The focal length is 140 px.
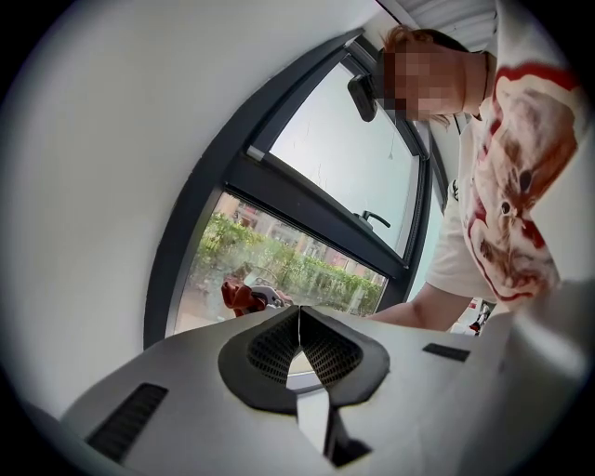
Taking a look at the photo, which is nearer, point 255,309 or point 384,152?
point 255,309

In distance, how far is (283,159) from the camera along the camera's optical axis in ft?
1.126

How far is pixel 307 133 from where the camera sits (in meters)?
0.367

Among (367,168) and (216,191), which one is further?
(367,168)

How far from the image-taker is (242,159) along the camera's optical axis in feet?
0.795

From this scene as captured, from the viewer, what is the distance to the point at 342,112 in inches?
16.51

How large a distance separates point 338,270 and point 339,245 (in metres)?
0.163

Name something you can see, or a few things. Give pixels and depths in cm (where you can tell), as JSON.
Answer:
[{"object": "pane", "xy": [279, 265], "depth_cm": 41.6}, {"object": "cloth", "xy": [235, 296], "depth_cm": 27.2}, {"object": "window handle", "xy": [383, 221]}]

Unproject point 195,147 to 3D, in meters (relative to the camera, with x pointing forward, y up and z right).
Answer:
(0.164, 0.135, -0.154)

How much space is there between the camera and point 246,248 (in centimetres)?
36.6

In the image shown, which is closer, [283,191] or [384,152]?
[283,191]

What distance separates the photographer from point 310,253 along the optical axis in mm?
451

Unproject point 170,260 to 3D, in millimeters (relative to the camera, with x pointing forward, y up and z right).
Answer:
(167, -37, -190)

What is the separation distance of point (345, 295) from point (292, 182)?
0.507m

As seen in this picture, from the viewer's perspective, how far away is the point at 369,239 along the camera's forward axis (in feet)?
1.455

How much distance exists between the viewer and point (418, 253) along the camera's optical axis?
59.2 centimetres

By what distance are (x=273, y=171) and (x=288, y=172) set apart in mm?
32

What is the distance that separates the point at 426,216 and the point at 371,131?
53.6 centimetres
